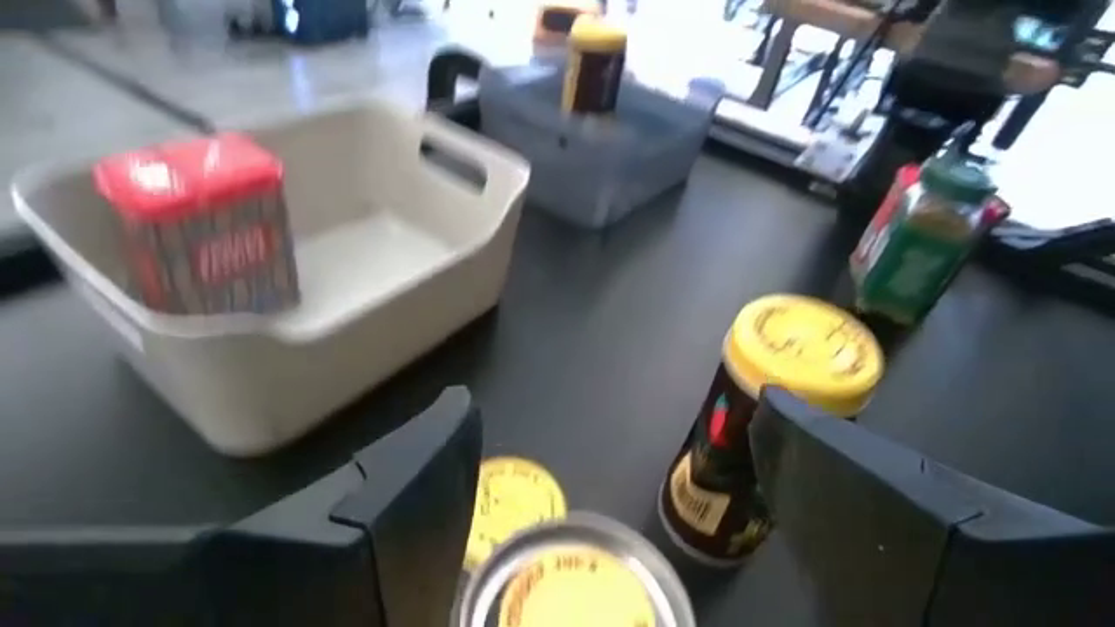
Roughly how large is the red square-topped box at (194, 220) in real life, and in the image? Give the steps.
Actual span ≈ 8.0 cm
Edge pixels: (183, 141), (207, 312)
Span in the image = sqrt((207 - 183)^2 + (312 - 141)^2) = 173 px
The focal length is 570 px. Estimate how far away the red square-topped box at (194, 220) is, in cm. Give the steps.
Depth = focal length * actual span / span in the image = 570 * 8.0 / 173 = 26.4 cm
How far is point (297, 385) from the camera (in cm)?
23.6
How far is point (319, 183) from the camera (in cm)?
35.0
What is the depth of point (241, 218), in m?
0.261
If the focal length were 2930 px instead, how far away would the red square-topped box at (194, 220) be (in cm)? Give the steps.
Depth = focal length * actual span / span in the image = 2930 * 8.0 / 173 = 135.5 cm
